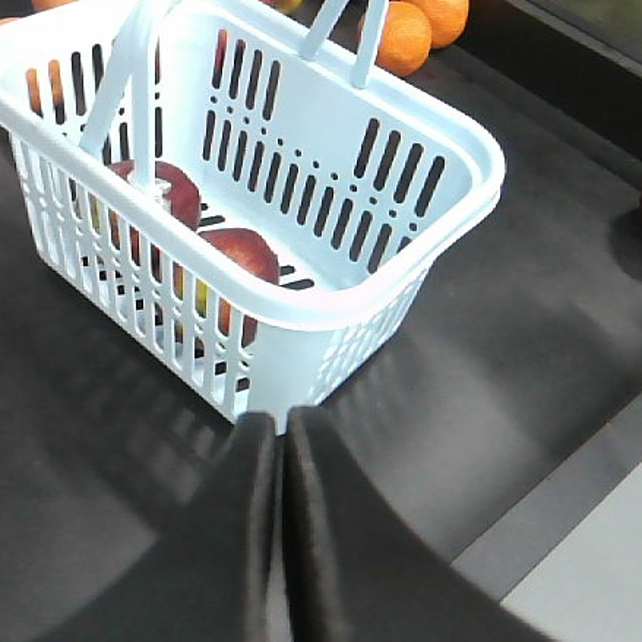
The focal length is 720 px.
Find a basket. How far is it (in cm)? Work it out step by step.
Location: (306, 146)
Edges: (59, 272), (403, 81)
Size in the image = sqrt((403 - 59)**2 + (272 - 81)**2) = 393 px
Actual size ~ 24.5 cm
Distance = focal length * actual size / size in the image = 720 * 24.5 / 393 = 44.9 cm
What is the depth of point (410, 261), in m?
0.326
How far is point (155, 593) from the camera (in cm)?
6.8
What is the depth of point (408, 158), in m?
0.446
